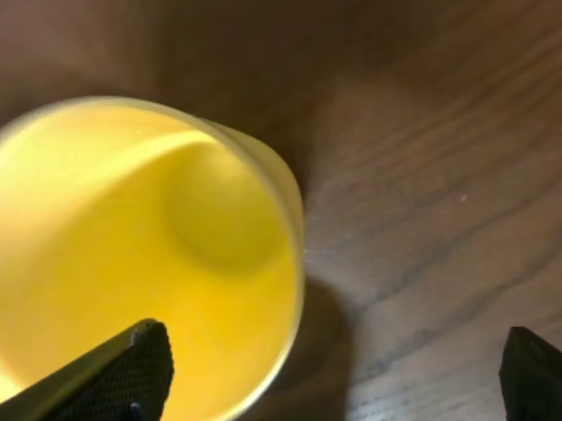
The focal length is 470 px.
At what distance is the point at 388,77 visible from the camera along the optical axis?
0.163 metres

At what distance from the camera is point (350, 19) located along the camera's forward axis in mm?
162

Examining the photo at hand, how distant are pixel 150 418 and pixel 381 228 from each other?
0.108m

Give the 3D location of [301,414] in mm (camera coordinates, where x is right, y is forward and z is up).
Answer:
(9, 195, -83)

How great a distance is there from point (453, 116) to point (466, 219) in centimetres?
3.8

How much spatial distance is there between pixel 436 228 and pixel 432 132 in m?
0.035

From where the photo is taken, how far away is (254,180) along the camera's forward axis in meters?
0.177

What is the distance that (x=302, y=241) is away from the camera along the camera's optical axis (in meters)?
0.180

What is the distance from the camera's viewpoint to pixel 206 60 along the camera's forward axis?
173 millimetres

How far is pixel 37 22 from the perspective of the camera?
0.181 m

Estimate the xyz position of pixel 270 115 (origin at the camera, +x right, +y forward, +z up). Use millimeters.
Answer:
(-3, 173, 35)

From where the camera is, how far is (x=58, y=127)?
102 millimetres

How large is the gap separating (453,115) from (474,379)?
103 millimetres

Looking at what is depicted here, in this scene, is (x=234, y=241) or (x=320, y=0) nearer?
(x=320, y=0)

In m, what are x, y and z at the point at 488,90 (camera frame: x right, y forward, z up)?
(0.073, 0.158, 0.042)

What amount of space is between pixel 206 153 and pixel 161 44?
1.68 inches

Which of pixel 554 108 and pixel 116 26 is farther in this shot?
pixel 116 26

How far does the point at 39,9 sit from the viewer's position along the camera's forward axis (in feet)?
0.591

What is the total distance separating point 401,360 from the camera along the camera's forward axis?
18.3 cm

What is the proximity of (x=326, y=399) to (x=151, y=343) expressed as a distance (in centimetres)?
12.0
